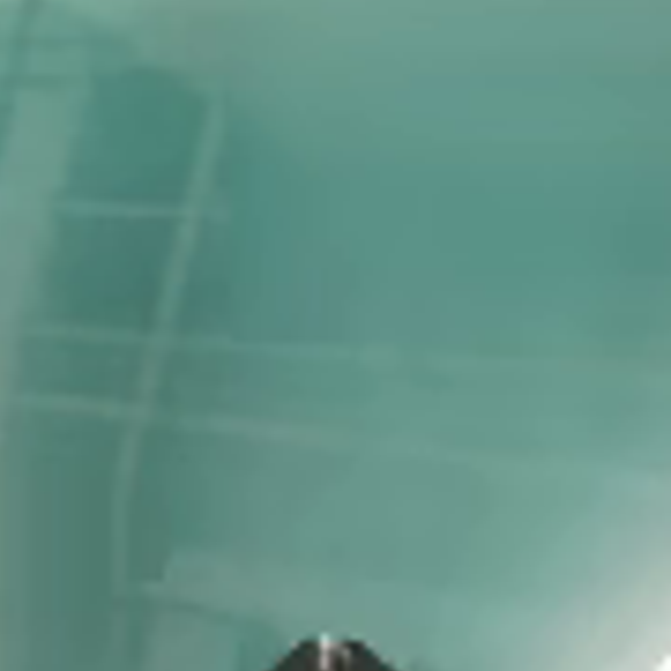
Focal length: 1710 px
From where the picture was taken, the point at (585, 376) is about 0.453 meters away.
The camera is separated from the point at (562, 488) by 0.448 meters.
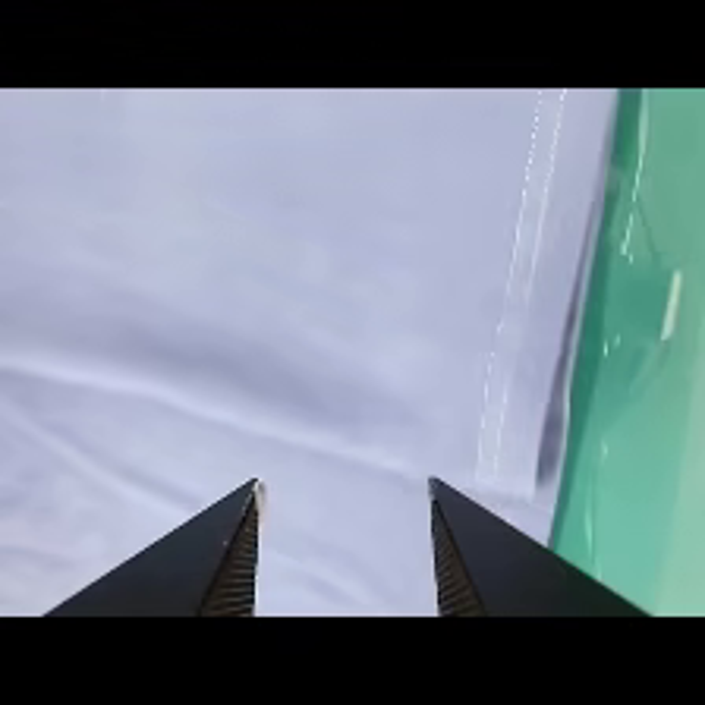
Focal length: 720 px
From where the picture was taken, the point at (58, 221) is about 0.295 meters away.
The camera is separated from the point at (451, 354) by 0.269 meters.
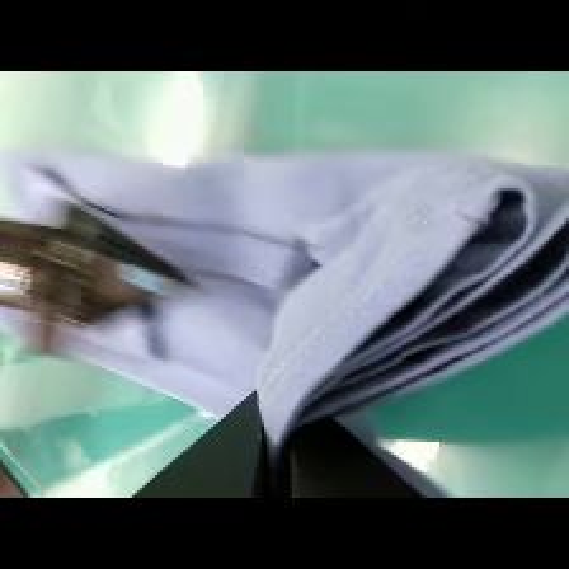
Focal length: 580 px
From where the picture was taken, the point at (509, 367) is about 0.305 meters away.
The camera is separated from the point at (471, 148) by 0.308 meters.
